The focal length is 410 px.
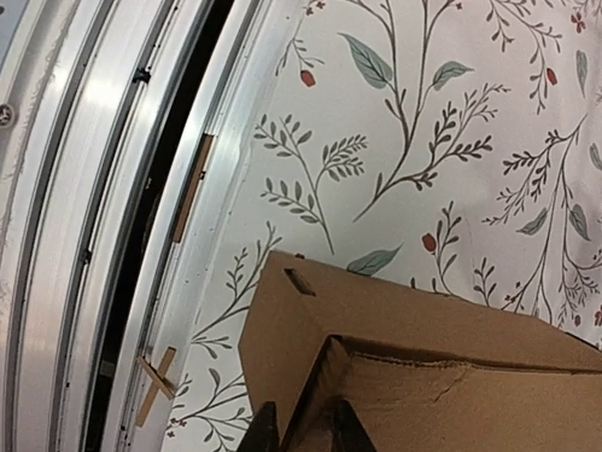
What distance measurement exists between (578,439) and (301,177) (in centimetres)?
17.9

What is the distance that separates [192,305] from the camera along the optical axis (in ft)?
0.674

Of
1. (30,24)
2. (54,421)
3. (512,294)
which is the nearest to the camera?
(30,24)

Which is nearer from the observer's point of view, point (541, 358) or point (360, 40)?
point (541, 358)

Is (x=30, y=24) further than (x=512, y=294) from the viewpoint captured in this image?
No

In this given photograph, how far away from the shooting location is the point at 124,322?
0.206m

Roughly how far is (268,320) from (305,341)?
42 millimetres

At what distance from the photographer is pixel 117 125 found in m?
0.174

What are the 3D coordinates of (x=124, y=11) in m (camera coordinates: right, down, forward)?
(-0.083, -0.100, 0.164)

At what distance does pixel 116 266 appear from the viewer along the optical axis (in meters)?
0.188

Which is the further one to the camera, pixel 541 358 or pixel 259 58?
pixel 259 58

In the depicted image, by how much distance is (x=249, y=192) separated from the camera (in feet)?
0.621

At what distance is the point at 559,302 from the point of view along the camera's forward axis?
238 millimetres

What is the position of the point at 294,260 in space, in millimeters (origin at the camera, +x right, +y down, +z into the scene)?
(-3, 15, 183)

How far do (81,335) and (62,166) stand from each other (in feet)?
0.279

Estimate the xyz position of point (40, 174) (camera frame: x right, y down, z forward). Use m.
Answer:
(-0.124, -0.023, 0.168)

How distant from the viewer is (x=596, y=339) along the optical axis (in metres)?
0.254

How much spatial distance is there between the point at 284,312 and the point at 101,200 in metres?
0.106

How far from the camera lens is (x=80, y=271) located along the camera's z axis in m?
0.182

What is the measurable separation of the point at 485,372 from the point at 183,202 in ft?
0.517

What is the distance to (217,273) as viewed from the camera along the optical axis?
7.56 inches

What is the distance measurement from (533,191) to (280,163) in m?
0.152

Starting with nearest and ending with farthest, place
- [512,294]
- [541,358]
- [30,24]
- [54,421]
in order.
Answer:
[541,358] → [30,24] → [54,421] → [512,294]
